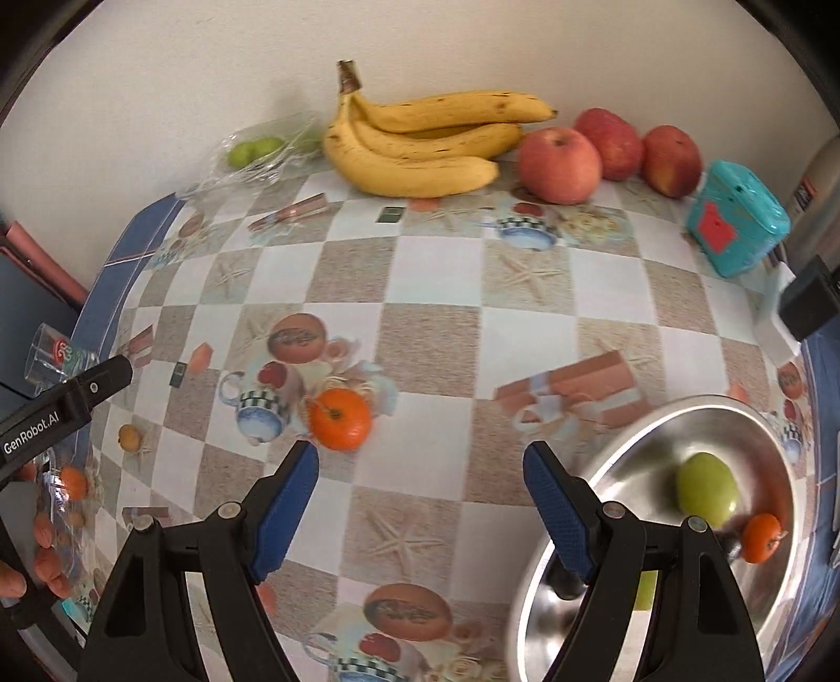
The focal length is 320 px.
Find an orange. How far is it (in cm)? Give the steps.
Pixel: (339, 413)
Opposite edges: (340, 387), (340, 450)
Apparent size = 450 − 387 = 63 px
True size ≈ 3.6 cm
Distance = focal length × true size ÷ apparent size = 320 × 3.6 ÷ 63 = 18.3 cm
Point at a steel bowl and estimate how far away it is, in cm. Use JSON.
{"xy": [634, 472], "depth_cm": 15.0}
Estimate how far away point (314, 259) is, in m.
0.25
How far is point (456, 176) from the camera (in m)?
0.23
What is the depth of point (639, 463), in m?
0.15
